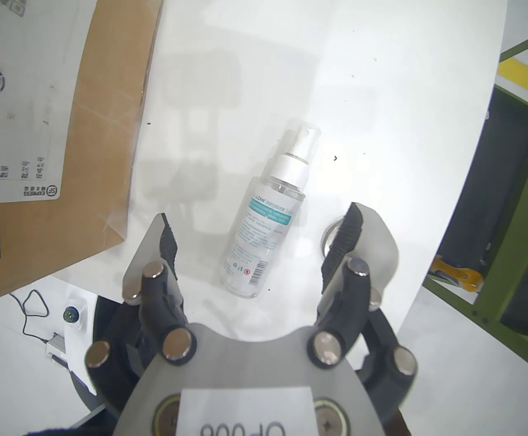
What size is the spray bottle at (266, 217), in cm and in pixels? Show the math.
True span: about 15.0 cm
Endpoints: (231, 292), (311, 126)
Span in pixels = sqrt((311 - 231)^2 + (292 - 126)^2) = 184 px
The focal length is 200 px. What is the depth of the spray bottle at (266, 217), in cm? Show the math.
Distance = focal length * true span / span in pixels = 200 * 15.0 / 184 = 16.3 cm
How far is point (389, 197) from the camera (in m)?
0.174
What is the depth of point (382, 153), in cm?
16.9
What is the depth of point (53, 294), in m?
0.948
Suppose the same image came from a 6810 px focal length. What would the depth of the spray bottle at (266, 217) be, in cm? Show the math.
Distance = focal length * true span / span in pixels = 6810 * 15.0 / 184 = 555.2 cm
